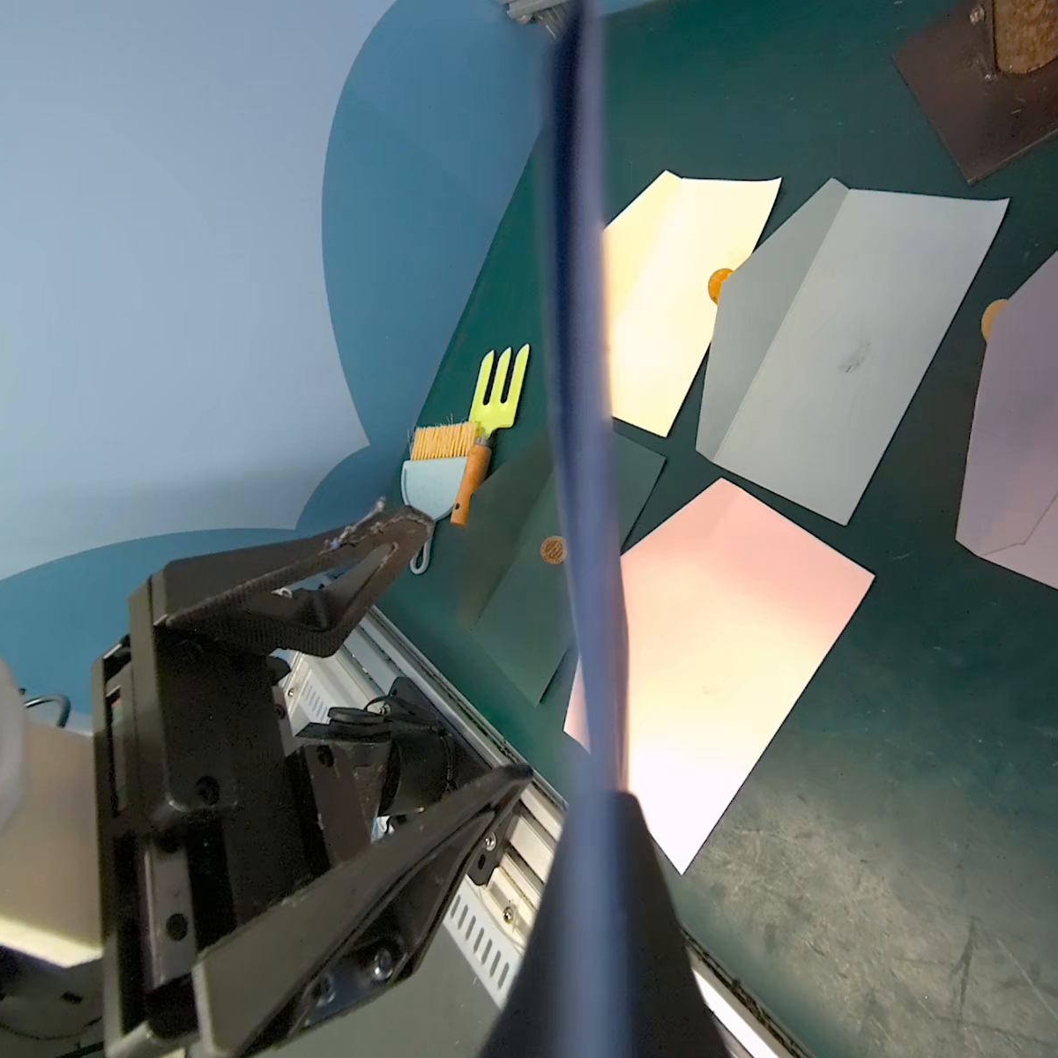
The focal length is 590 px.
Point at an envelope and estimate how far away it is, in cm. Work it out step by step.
Position in the image: (838, 306)
Endpoints: (738, 269), (927, 366)
Apparent size = sqrt((927 - 738)**2 + (366 - 269)**2) = 212 px
Actual size ~ 14.3 cm
Depth = focal length * actual size / apparent size = 590 * 14.3 / 212 = 39.8 cm
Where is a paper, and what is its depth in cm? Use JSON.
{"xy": [744, 597], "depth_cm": 41.8}
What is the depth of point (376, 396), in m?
0.732
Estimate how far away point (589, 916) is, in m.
0.075
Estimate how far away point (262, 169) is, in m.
0.596
